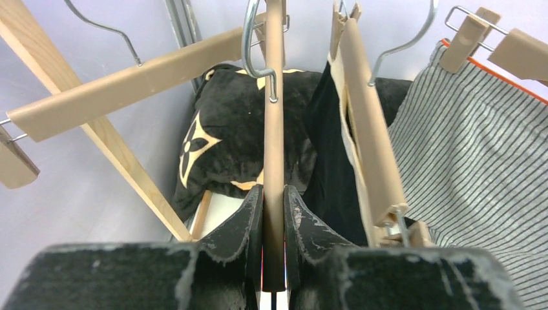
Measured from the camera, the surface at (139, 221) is 55 centimetres away.
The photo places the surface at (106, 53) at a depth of 42 centimetres.
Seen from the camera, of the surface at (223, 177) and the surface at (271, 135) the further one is the surface at (223, 177).
